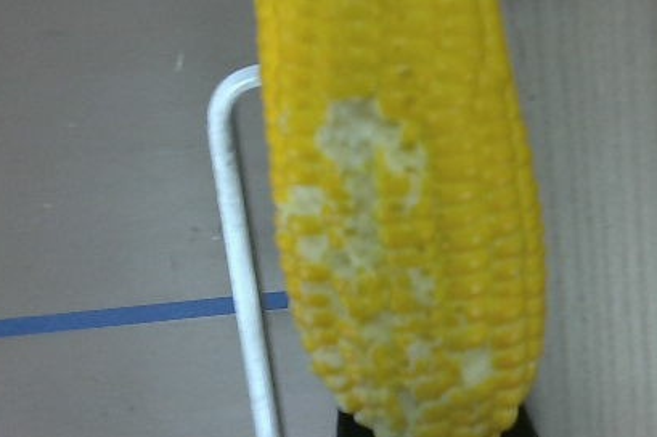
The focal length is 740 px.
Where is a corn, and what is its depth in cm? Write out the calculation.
Location: (408, 228)
Edge pixels: (271, 163), (525, 137)
Size in pixels = sqrt((525 - 271)^2 + (163 - 137)^2) = 255 px
Real size ≈ 4.3 cm
Distance from the camera = focal length * real size / size in pixels = 740 * 4.3 / 255 = 12.5 cm
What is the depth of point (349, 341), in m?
0.12
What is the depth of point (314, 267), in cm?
12.1
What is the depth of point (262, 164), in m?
0.39
